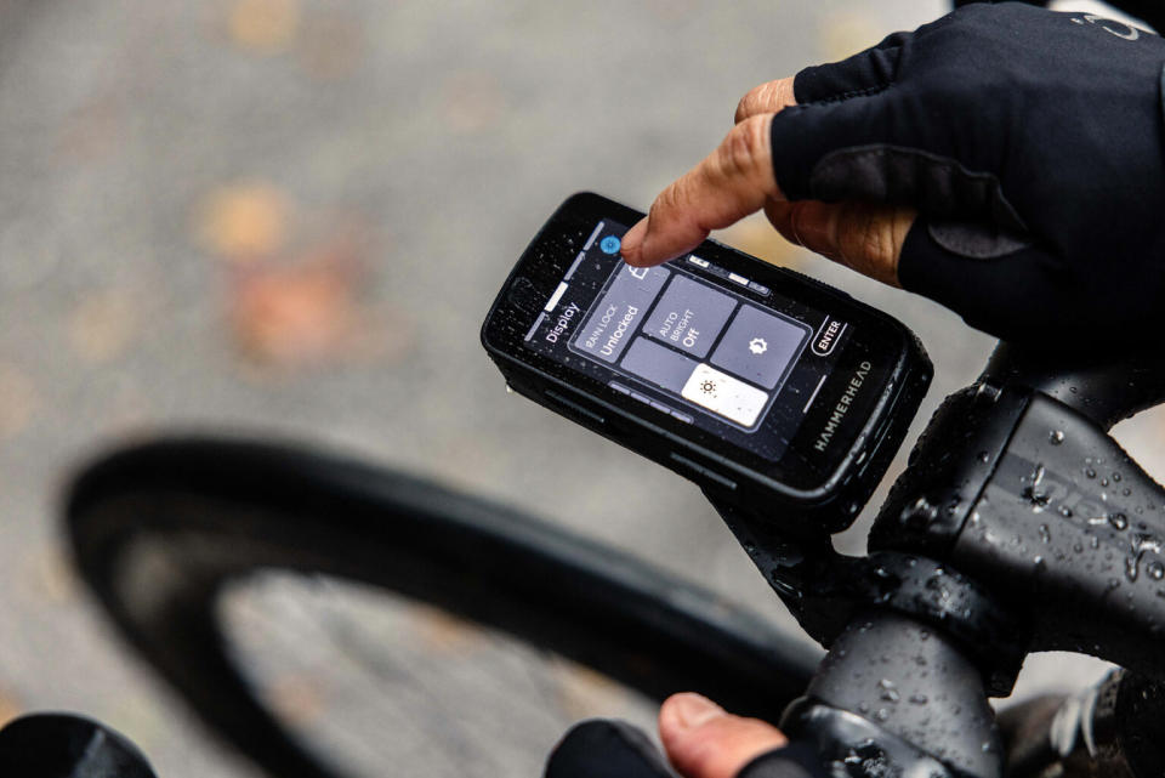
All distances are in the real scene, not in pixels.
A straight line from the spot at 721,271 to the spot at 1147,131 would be ten centimetres long.
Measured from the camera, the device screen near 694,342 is forty-one centimetres away.
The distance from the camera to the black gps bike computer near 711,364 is forty-one centimetres.
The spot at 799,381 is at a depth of forty-one centimetres.
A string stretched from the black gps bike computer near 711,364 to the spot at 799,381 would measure two centimetres.
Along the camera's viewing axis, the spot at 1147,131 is thirty-eight centimetres out.
